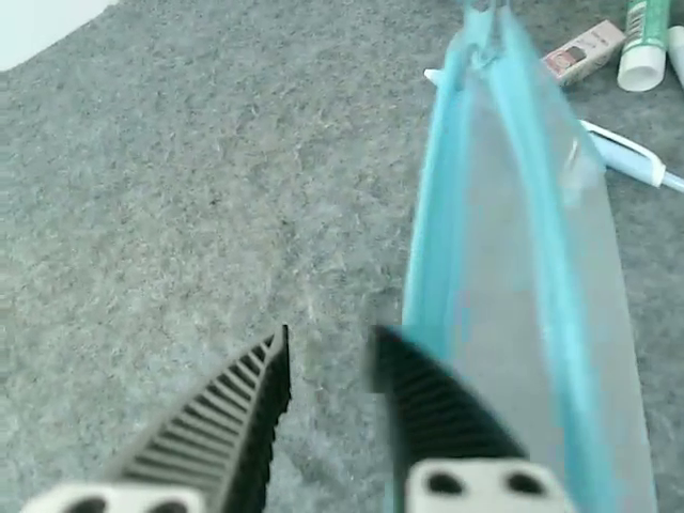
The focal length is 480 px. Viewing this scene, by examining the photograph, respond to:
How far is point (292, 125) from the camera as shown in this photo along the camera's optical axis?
26.6cm

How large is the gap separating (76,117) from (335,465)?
0.265 meters

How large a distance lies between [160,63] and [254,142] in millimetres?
96

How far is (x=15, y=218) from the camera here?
0.971 feet

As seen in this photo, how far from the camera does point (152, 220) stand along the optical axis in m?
0.269

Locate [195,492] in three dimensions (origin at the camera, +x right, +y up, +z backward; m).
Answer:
(-0.022, -0.035, -0.076)

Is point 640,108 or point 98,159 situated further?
point 98,159

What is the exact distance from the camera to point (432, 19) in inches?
10.34

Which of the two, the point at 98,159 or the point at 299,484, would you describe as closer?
the point at 299,484

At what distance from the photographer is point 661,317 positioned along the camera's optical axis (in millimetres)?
195

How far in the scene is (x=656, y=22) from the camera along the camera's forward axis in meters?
0.228

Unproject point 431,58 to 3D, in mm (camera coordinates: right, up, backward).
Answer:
(49, 110, -256)

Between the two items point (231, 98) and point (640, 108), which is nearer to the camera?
point (640, 108)

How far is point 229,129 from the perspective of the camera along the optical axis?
27.5cm

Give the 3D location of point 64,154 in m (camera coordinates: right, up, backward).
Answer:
(-0.171, 0.069, -0.302)

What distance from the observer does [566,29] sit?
240mm

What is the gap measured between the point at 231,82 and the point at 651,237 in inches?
9.15

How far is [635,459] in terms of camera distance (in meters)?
0.177

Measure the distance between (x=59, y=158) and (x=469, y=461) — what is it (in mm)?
312

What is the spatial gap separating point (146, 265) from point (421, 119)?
0.165 meters

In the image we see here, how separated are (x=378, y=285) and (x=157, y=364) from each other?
0.117 meters
